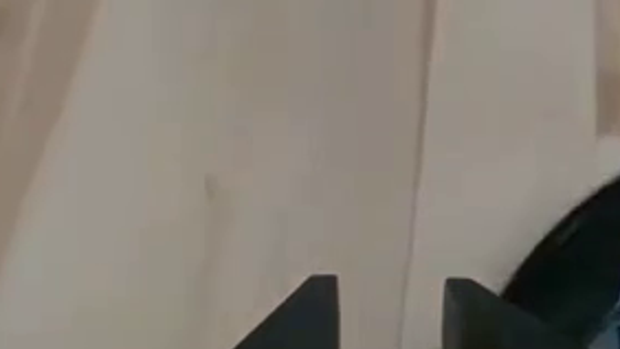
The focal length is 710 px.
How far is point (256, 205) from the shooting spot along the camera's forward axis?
0.182m

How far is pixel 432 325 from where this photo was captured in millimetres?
166

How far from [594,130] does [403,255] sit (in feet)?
0.208

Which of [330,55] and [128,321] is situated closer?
[128,321]

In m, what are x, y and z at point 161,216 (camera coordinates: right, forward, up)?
(-0.038, 0.182, -0.011)

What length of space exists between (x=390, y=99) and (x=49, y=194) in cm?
9.4

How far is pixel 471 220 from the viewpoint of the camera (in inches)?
6.99

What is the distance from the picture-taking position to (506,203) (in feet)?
0.588

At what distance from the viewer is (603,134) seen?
0.187 m

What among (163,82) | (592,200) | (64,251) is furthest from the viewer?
(163,82)

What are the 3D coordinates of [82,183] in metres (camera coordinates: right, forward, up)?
(-0.060, 0.187, -0.002)

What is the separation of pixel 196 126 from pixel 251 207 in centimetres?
2.9

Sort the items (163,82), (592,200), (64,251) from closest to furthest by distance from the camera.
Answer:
(592,200) → (64,251) → (163,82)

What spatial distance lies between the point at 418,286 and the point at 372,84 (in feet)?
0.194

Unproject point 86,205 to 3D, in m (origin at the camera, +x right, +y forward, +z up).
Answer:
(-0.057, 0.184, -0.008)

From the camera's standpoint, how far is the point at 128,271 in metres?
0.175

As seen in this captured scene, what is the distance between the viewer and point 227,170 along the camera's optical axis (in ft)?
0.612

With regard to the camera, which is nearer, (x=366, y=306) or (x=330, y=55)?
(x=366, y=306)

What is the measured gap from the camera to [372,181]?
18.4 centimetres

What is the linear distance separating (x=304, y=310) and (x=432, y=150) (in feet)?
0.343

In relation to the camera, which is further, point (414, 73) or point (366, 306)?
point (414, 73)

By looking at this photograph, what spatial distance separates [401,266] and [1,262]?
10.0 centimetres

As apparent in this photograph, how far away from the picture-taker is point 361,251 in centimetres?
17.5
